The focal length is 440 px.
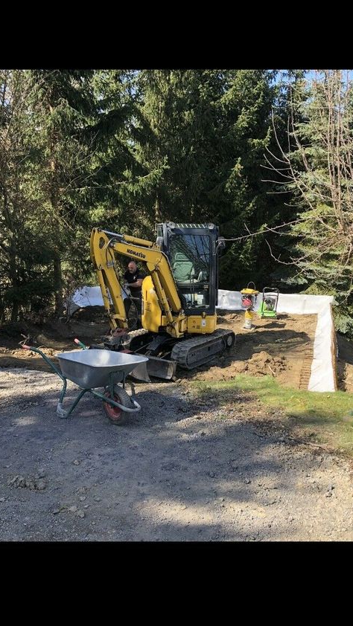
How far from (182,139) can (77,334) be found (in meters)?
12.9

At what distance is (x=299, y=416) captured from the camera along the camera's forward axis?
6462 mm

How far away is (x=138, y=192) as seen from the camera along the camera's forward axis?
59.8 ft

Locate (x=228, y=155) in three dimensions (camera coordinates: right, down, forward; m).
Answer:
(2.67, -8.13, 22.75)

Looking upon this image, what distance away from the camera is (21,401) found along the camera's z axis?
6.76 meters

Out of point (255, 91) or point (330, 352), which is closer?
point (330, 352)

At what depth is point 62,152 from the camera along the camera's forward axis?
13.9m

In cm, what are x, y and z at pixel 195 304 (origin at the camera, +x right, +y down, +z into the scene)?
(40, -18, 944)

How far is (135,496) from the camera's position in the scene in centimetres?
437

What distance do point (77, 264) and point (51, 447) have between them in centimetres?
1056

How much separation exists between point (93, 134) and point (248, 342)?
29.3 ft

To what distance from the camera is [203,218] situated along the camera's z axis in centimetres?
2287

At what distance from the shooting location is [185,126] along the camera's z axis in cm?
2156

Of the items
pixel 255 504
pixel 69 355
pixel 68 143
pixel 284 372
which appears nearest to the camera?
pixel 255 504

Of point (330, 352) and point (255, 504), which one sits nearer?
point (255, 504)

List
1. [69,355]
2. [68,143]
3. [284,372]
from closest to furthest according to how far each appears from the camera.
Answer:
[69,355] → [284,372] → [68,143]

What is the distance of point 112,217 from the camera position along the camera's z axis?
17.8 metres

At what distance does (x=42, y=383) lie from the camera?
758 cm

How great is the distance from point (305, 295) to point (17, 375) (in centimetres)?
1296

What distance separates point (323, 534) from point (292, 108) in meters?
5.72

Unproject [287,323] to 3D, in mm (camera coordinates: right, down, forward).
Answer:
(3733, 364, 14932)

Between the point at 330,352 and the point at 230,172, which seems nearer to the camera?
the point at 330,352

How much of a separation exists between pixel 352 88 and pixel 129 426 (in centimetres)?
488
